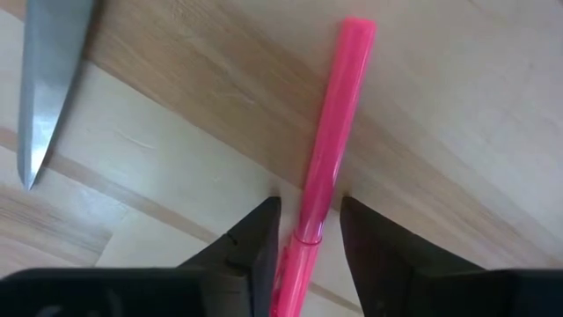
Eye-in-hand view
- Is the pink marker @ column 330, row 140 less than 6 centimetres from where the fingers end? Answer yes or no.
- yes
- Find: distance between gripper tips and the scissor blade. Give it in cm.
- 8.9 centimetres
